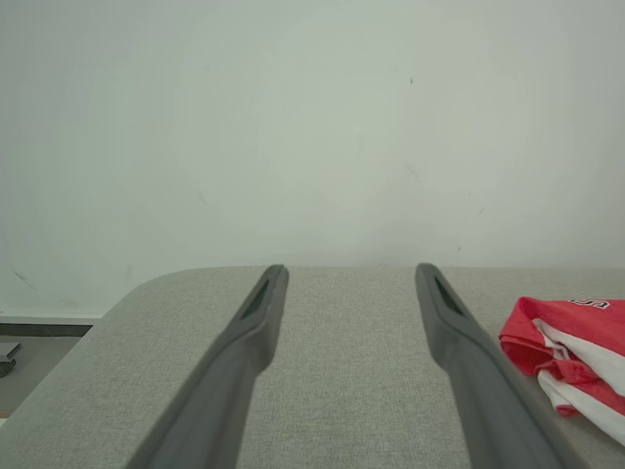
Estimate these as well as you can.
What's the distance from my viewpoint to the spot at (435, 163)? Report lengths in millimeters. 608
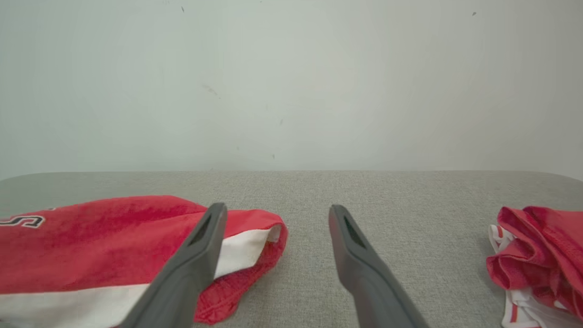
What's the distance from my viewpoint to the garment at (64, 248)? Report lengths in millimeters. 154
